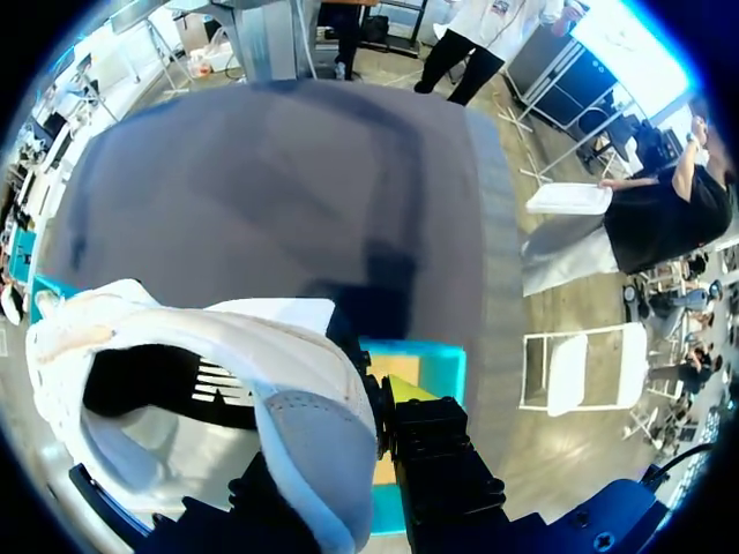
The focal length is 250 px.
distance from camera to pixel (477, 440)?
15.4 in
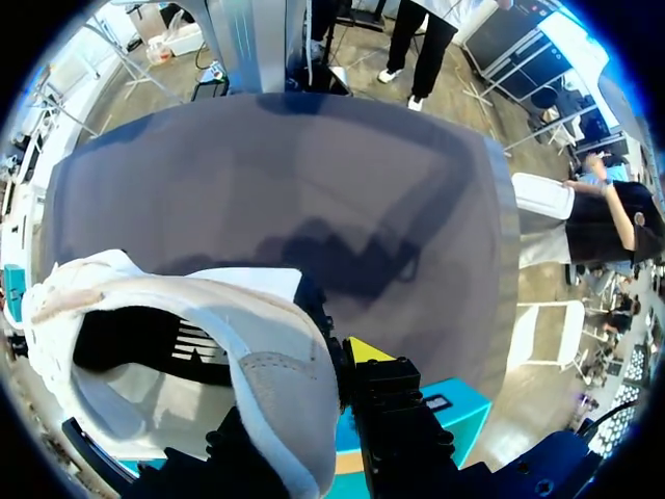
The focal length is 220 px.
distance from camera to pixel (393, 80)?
49.0 in
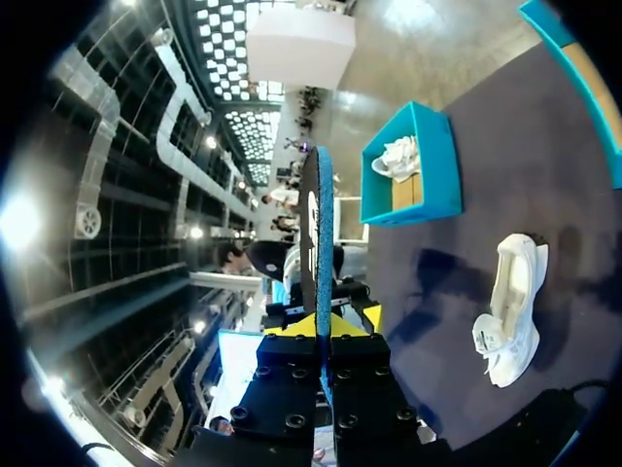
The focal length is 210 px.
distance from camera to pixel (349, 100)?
153.9 in
